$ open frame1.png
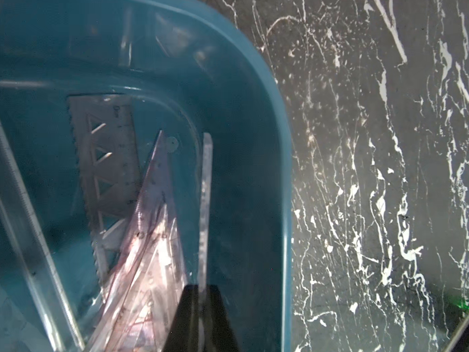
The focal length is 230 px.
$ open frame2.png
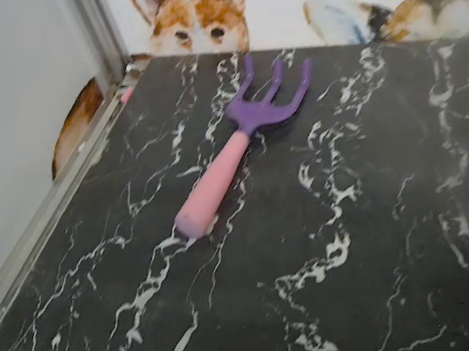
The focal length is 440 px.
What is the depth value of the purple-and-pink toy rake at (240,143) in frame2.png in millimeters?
393 mm.
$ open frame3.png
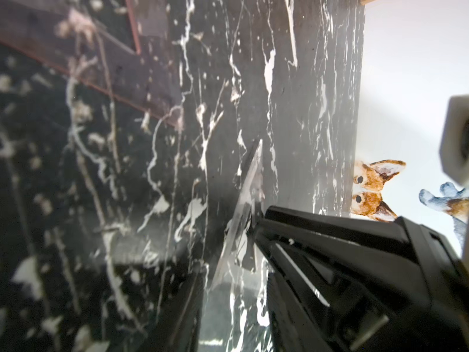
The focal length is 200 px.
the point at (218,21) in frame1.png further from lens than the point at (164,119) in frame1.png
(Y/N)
N.
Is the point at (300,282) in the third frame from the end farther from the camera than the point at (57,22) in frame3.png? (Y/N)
Y.
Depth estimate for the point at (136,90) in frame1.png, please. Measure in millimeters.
117 mm.
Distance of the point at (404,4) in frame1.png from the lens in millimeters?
251 mm.
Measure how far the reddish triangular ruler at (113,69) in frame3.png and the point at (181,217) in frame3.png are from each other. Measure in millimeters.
56 mm.
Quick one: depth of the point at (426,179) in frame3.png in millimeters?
419 mm.
